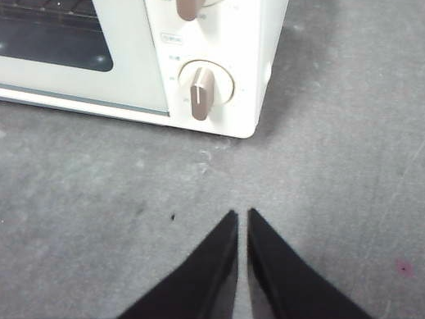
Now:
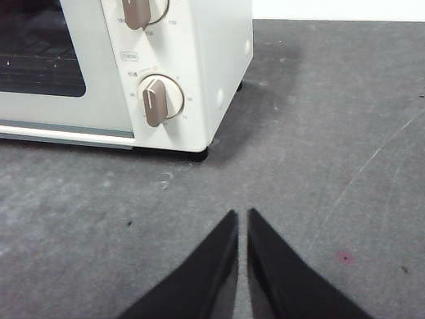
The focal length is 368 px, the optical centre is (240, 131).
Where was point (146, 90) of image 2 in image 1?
[196, 86]
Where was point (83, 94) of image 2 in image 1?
[109, 69]
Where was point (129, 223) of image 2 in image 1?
[172, 217]
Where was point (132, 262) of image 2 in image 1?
hidden
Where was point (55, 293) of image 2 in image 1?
[108, 303]
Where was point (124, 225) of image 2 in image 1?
[167, 219]
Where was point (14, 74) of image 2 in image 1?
[21, 40]
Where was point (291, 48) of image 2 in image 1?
out of view
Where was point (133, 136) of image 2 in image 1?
[168, 115]
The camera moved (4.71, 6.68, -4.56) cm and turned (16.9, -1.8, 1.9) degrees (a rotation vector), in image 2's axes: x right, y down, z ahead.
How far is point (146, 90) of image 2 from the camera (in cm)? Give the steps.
In image 1: (196, 86)
Lens distortion: small
Corrected for the turn = (196, 86) rotated by (-16.9, 1.8, -1.9) degrees = (208, 197)
Shift in y = 197 - 90 = 107 px
Pixels from centre = 197 - 131 = 66 px
Depth = (focal length × move down - pixels from centre × move ahead) / shift = (368 × 6.68 - 66 × (-4.56)) / 107 = (2458.24 - (-300.96)) / 107 = 2759.2 / 107 = 25.8 cm
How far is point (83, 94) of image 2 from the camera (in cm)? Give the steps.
In image 1: (109, 69)
Lens distortion: small
Corrected for the turn = (109, 69) rotated by (-16.9, 1.8, -1.9) degrees = (122, 183)
Shift in y = 183 - 94 = 89 px
Pixels from centre = 183 - 131 = 52 px
Depth = (focal length × move down - pixels from centre × move ahead) / shift = (368 × 6.68 - 52 × (-4.56)) / 89 = (2458.24 - (-237.12)) / 89 = 2695.36 / 89 = 30.3 cm
